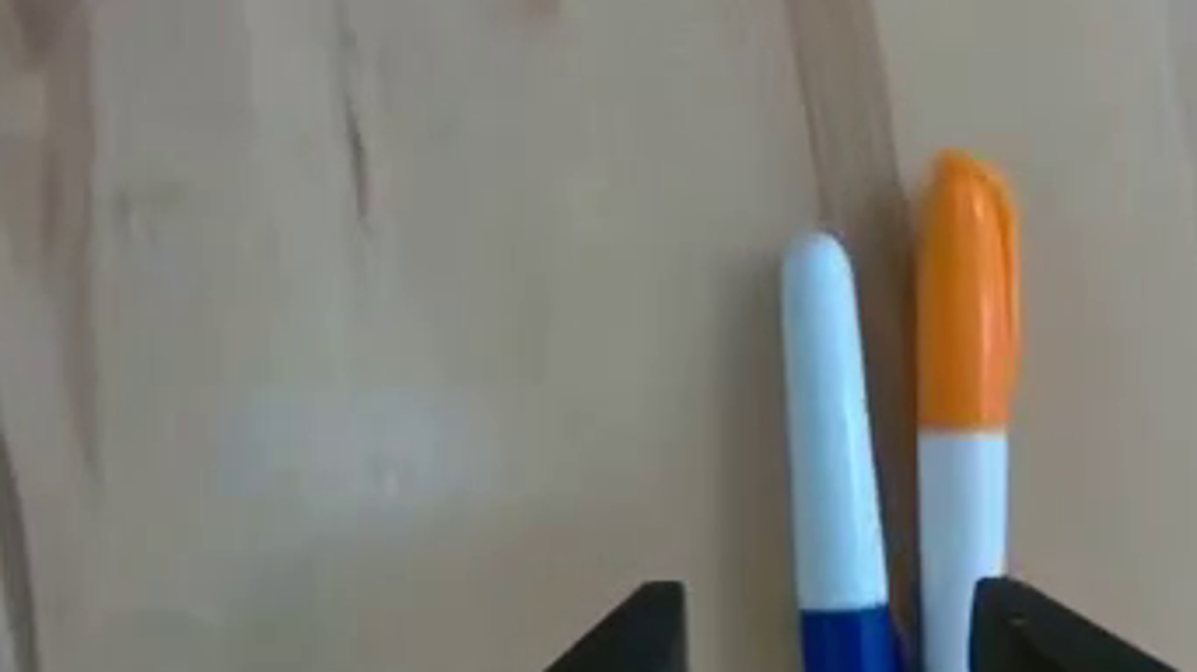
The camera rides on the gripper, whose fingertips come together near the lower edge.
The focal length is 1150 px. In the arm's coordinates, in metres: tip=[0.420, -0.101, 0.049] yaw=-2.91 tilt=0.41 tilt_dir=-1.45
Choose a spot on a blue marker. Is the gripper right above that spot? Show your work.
Blue marker: at (834, 649)
Where the gripper would land: (804, 607)
Gap right in the image ~ 0.004 m
Gap up in the image ~ -0.005 m
Image right, in the arm's axes = (cos(yaw), sin(yaw)) = (cos(-2.91), sin(-2.91)) = (-0.973, -0.230)
Image up, in the arm's axes = (-sin(yaw), cos(yaw)) = (0.230, -0.973)
Move = gap right * image right + gap up * image up = 0.004 * (-0.973, -0.230) + (-0.005) * (0.230, -0.973) = (-0.005, 0.004) m
New position = tip + move = (0.420, -0.101) + (-0.005, 0.004) = (0.415, -0.097) m
Length of the move = sqrt((-0.005)**2 + 0.004**2) = 0.006 m
Lined up (within 0.02 m)? 0.006 < 0.02, so yes
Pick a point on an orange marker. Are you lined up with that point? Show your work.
Orange marker: at (960, 439)
Where the gripper would land: (804, 607)
Gap right in the image ~ 0.021 m
Gap up in the image ~ 0.023 m
Image right, in the arm's axes = (cos(yaw), sin(yaw)) = (cos(-2.91), sin(-2.91)) = (-0.973, -0.230)
Image up, in the arm's axes = (-sin(yaw), cos(yaw)) = (0.230, -0.973)
Move = gap right * image right + gap up * image up = 0.021 * (-0.973, -0.230) + 0.023 * (0.230, -0.973) = (-0.015, -0.027) m
New position = tip + move = (0.420, -0.101) + (-0.015, -0.027) = (0.405, -0.128) m
Length of the move = sqrt((-0.015)**2 + (-0.027)**2) = 0.031 m
Lined up (within 0.02 m)? 0.031 >= 0.02, so no
